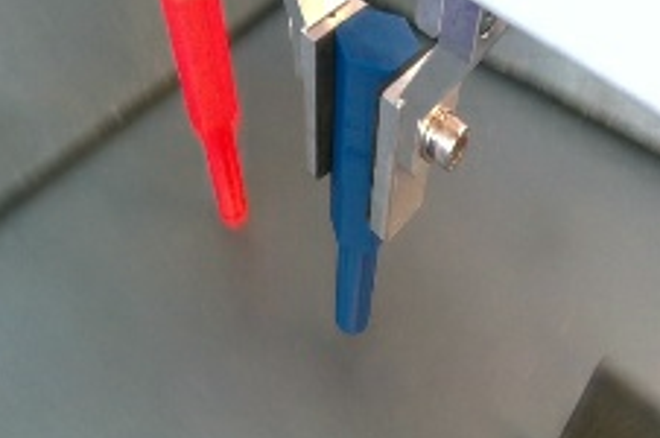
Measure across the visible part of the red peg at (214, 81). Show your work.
Physical size ≈ 2.2 cm
Edges: (182, 89), (233, 77)
Apparent size = √((233 − 182)² + (89 − 77)²) = 52 px
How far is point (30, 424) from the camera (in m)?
0.193
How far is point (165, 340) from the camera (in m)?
0.212
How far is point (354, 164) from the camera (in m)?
0.144
